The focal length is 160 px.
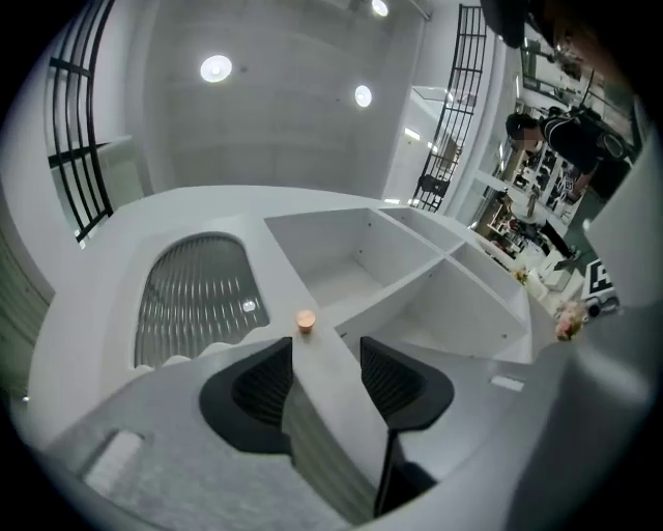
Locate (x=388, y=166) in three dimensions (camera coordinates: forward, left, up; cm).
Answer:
(456.4, -195.3, 323.3)

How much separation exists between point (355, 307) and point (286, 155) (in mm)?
5029

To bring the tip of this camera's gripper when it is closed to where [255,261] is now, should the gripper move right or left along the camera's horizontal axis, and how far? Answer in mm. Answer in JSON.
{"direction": "left", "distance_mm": 126}

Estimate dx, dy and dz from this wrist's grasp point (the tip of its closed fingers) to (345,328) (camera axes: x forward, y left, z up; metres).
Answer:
(0.111, -0.014, -0.043)

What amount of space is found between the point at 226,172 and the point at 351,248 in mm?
4578

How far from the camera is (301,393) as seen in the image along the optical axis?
0.393 ft

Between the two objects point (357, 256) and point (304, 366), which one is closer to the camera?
point (304, 366)

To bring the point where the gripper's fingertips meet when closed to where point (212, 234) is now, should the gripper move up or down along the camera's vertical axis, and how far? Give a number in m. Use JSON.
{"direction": "up", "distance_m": 0.112}

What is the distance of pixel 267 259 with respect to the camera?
242 millimetres

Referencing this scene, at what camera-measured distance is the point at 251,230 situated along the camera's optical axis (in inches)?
11.73

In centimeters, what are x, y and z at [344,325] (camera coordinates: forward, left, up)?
(20.9, -1.9, -8.7)

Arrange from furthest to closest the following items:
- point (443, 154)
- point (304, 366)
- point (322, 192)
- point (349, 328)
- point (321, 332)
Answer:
point (443, 154) → point (322, 192) → point (349, 328) → point (321, 332) → point (304, 366)

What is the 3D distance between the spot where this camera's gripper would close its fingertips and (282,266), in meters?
0.16

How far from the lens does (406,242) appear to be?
47.1cm

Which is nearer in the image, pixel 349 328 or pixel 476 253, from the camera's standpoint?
pixel 349 328

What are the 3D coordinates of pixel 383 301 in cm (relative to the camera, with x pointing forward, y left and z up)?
(24.8, -8.8, -6.3)

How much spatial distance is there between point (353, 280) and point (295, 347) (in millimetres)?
477

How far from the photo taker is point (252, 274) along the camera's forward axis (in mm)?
217

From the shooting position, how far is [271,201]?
1157 millimetres

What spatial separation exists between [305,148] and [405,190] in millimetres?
3998

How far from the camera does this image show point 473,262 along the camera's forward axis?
0.51 m

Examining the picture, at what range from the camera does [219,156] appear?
3.00 m

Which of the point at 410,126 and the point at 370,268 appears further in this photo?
the point at 410,126

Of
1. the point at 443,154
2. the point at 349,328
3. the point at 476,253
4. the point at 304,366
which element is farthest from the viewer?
the point at 443,154

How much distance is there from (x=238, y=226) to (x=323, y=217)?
0.860 ft

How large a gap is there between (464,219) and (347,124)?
15.078 ft

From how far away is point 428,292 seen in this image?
0.45 metres
